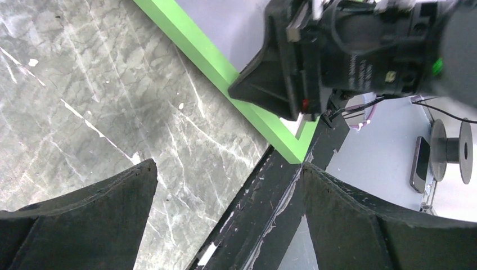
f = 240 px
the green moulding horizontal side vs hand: left
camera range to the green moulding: 22 centimetres
